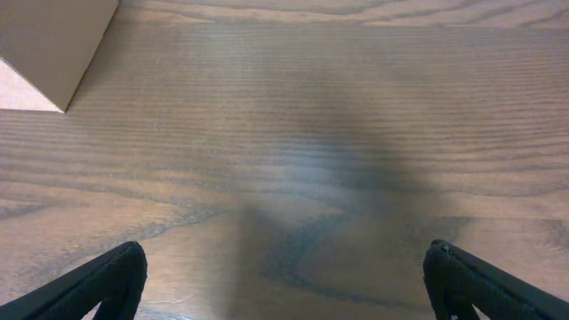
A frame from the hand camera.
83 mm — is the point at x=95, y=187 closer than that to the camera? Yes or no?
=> no
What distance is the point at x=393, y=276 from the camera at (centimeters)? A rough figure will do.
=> 17
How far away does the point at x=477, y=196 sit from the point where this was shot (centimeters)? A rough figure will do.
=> 19
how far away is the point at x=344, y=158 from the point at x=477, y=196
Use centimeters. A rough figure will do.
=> 9
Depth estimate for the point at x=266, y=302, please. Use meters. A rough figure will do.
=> 0.16
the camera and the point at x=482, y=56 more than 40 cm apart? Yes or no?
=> no
